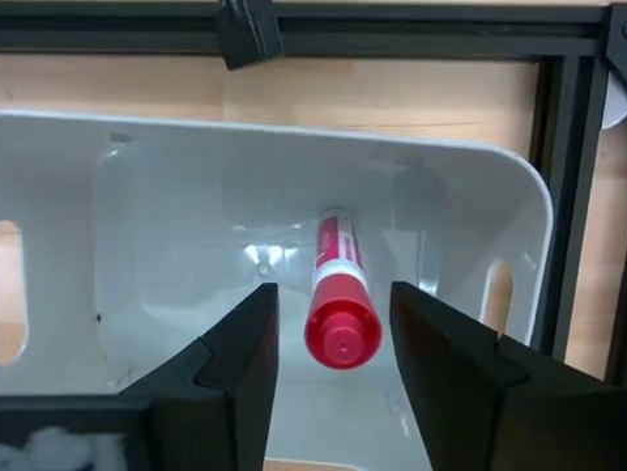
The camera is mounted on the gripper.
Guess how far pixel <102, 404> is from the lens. 0.035 m
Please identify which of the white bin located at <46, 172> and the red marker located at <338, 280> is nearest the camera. the red marker
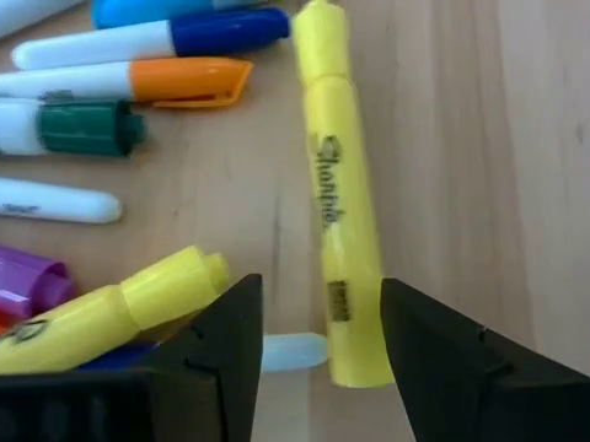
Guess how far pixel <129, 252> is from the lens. 0.125 m
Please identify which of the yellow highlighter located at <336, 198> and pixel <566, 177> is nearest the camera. the yellow highlighter located at <336, 198>
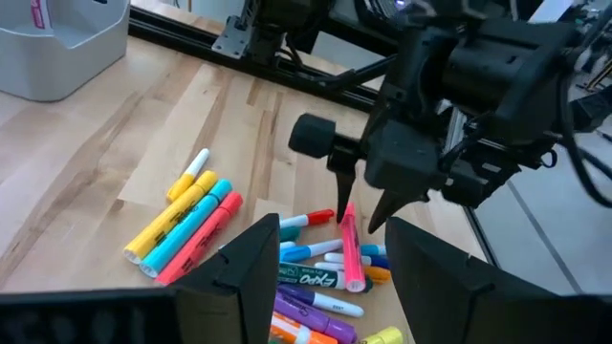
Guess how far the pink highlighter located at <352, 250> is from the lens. 0.310 m
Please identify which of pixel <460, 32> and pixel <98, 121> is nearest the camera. pixel <460, 32>
